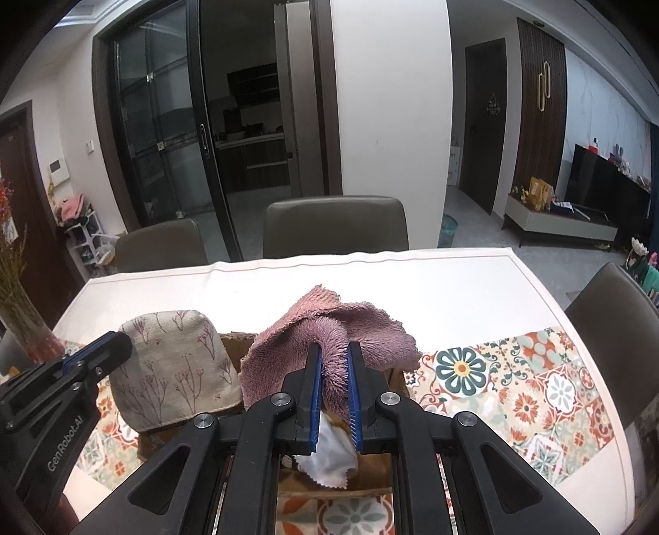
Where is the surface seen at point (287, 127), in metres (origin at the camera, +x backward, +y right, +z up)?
(-1.313, -0.278, 0.943)

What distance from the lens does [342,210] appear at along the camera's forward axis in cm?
62.3

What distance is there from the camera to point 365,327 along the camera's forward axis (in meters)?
0.14

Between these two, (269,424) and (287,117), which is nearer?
(269,424)

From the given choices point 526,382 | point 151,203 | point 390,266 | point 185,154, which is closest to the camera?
point 526,382

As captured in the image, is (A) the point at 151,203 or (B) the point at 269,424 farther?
(A) the point at 151,203

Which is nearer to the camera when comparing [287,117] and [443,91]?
[443,91]

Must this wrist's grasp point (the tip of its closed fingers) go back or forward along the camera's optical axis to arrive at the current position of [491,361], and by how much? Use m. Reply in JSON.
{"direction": "forward", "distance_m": 0.225}

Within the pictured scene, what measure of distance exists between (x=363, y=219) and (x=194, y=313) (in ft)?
1.77

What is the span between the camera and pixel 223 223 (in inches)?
59.96

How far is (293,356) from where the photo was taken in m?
0.13

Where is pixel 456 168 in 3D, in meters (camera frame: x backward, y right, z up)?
(-3.030, 1.739, 1.622)

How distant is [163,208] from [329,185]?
120.8 centimetres

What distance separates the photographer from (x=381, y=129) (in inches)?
43.10

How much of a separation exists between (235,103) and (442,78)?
301.8 centimetres

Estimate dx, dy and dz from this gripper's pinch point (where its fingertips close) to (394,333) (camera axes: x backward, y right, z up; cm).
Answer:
(-0.4, 3.2, 0.9)

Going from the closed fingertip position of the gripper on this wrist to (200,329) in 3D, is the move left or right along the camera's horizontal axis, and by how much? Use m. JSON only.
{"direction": "left", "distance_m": 0.087}

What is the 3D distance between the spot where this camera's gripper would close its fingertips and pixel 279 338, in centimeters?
3.1

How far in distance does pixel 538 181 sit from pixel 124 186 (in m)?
3.41

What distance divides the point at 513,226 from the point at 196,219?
2815 mm

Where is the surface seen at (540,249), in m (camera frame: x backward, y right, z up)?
(-1.912, 2.076, 0.345)

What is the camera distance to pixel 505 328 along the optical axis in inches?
15.81

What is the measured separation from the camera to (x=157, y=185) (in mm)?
1347

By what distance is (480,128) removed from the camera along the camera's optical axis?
7.595 feet

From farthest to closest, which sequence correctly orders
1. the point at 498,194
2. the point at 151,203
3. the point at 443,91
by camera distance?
the point at 498,194 > the point at 151,203 > the point at 443,91

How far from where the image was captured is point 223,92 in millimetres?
2459

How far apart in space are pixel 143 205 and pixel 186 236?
1355mm
